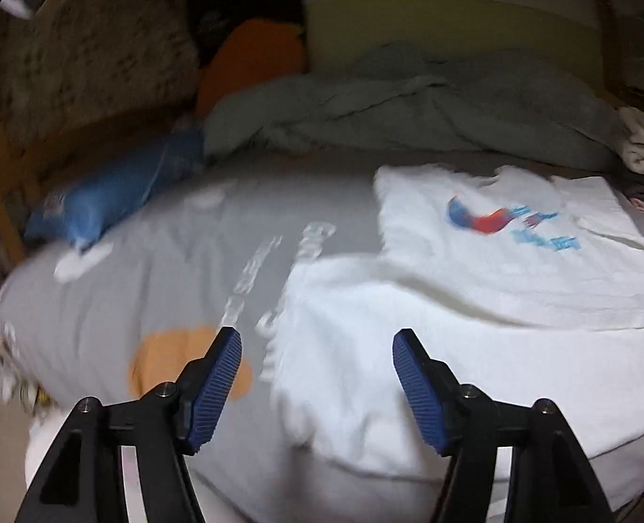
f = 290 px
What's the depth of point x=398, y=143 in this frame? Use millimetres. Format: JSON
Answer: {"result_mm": 636}
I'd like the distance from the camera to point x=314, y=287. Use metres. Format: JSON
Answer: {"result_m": 0.25}
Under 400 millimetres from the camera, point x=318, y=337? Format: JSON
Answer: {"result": true}
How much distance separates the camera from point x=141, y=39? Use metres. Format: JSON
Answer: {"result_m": 0.66}
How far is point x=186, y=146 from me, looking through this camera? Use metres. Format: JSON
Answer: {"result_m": 0.66}
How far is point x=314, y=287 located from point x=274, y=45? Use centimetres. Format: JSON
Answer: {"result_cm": 102}
